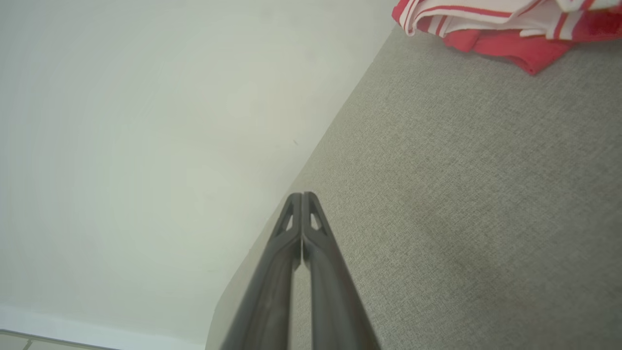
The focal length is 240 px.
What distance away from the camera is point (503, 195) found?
0.15m

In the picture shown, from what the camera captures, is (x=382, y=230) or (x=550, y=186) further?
(x=382, y=230)

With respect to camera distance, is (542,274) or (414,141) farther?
(414,141)

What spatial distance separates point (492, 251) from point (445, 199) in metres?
0.05

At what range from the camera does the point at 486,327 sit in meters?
0.13

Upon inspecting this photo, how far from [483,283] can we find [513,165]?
7.8 centimetres

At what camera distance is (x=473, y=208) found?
163mm

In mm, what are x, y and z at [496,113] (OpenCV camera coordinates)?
(139, -61, 176)

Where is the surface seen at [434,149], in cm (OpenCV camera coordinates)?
(11.0, -3.9, 21.3)

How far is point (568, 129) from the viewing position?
132mm

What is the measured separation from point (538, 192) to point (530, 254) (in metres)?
0.04

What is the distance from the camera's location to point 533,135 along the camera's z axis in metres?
0.15

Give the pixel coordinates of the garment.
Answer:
(486,24)

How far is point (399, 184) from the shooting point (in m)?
0.23

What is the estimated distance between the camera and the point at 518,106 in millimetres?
163

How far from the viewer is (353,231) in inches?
10.37

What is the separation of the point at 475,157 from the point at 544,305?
103 millimetres

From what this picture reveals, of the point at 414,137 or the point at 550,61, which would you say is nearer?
the point at 550,61
